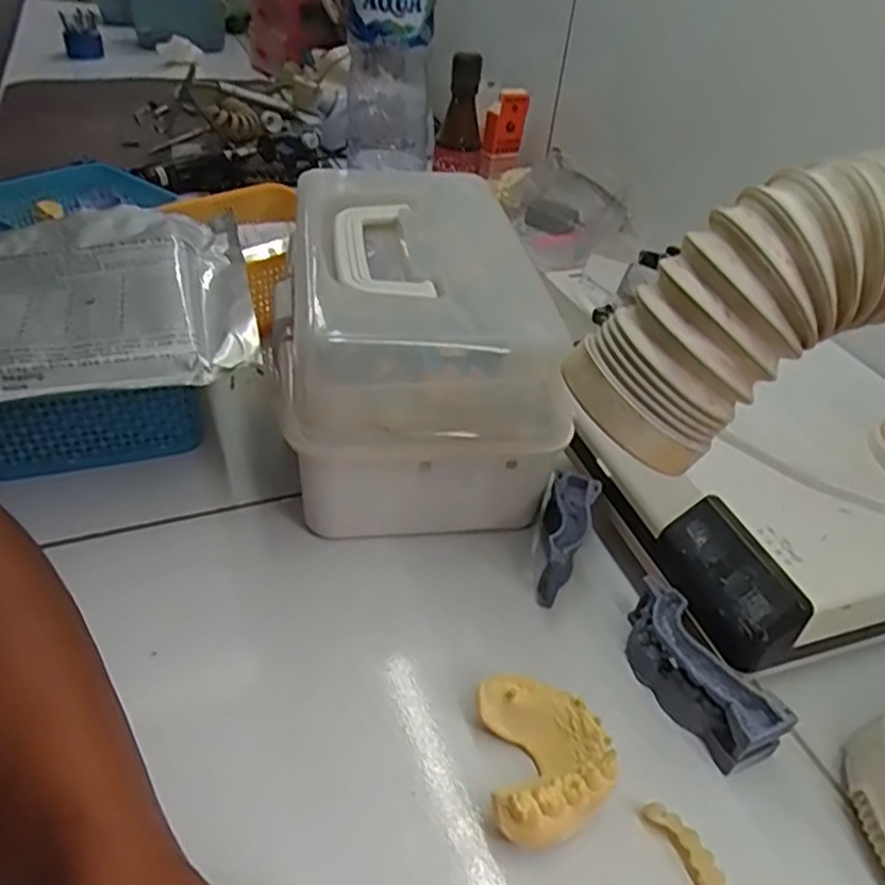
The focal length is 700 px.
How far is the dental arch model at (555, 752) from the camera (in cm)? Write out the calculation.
Endpoints: (532, 678), (532, 848)
True span ≈ 7.3 cm
Apparent span = 848 − 678 = 170 px
Distance from the camera = focal length × true span / apparent span = 700 × 7.3 / 170 = 30.1 cm
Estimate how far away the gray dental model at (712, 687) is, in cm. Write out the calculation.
Endpoints: (632, 611), (769, 755)
True span ≈ 9.5 cm
Apparent span = √((769 − 632)² + (755 − 611)²) = 199 px
Distance from the camera = focal length × true span / apparent span = 700 × 9.5 / 199 = 33.4 cm
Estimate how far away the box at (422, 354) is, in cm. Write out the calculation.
Endpoints: (422, 172), (422, 534)
True span ≈ 23.3 cm
Apparent span = 534 − 172 = 362 px
Distance from the camera = focal length × true span / apparent span = 700 × 23.3 / 362 = 45.1 cm
